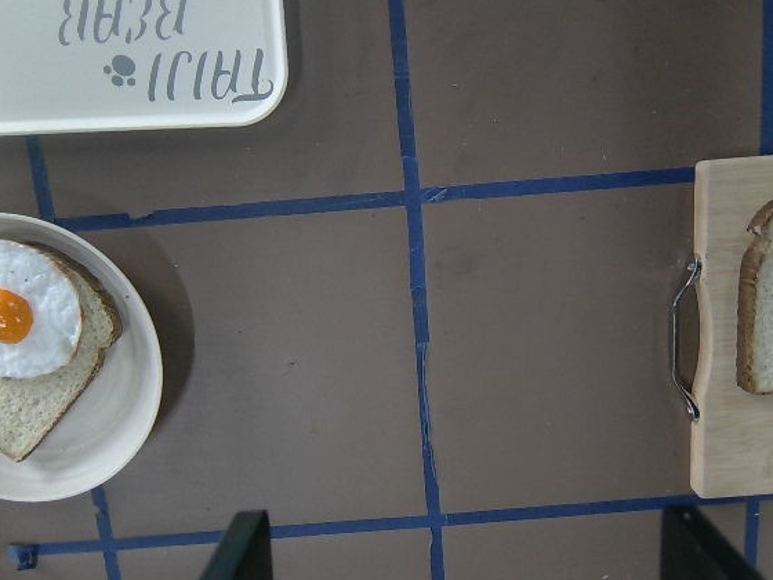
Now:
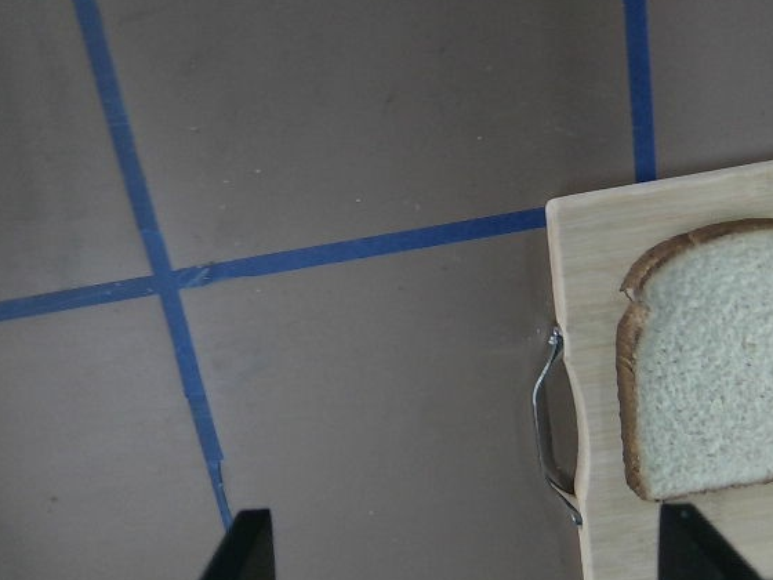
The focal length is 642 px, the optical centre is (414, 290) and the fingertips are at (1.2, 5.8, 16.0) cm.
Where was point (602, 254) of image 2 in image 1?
[736, 201]
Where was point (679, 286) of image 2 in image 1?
out of view
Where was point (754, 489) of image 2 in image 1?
out of view
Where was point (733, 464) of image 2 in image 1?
out of view
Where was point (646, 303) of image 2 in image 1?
[769, 236]
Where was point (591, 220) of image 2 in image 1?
[731, 175]
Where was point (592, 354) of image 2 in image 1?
[722, 277]
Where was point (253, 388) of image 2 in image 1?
[462, 286]
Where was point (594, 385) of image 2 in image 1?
[720, 302]
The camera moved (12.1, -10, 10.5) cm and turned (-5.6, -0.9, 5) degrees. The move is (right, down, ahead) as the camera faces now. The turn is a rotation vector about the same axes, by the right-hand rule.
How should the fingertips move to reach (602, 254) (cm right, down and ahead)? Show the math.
In image 1: (736, 201)
Lens distortion: small
Corrected for the turn = (736, 201) rotated by (5.6, 0.9, -5) degrees = (744, 106)
Parallax in y = 106 - 254 = -148 px
Pixels from centre = 106 - 290 = -184 px
Depth = (focal length * move down - pixels from centre * move ahead) / parallax = (642 * (-10) - (-184) * 10.5) / (-148) = (-6420 - (-1932)) / (-148) = -4488 / (-148) = 30.3 cm
Right of the camera = (x - centre x) * depth / focal length = (602 - 414) * 30.3 / 642 = 8.9 cm
Down from the camera = (y - centre y) * depth / focal length = (254 - 290) * 30.3 / 642 = -1.7 cm
Offset = (right, down, depth) - fingertips = (8.9, -1.7, 30.3) - (1.2, 5.8, 16.0) = (7.7, -7.5, 14.3) cm
Is that point where the fingertips would close? no
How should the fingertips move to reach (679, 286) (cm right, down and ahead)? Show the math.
In image 1: out of view, so can't triangulate
Depth: about 29.3 cm
Right of the camera = (x - centre x) * depth / focal length = (679 - 414) * 29.3 / 642 = 12.1 cm
Down from the camera = (y - centre y) * depth / focal length = (286 - 290) * 29.3 / 642 = -0.2 cm
Offset = (right, down, depth) - fingertips = (12.1, -0.2, 29.3) - (1.2, 5.8, 16.0) = (10.9, -6.0, 13.3) cm
Is that point where the fingertips would close? no
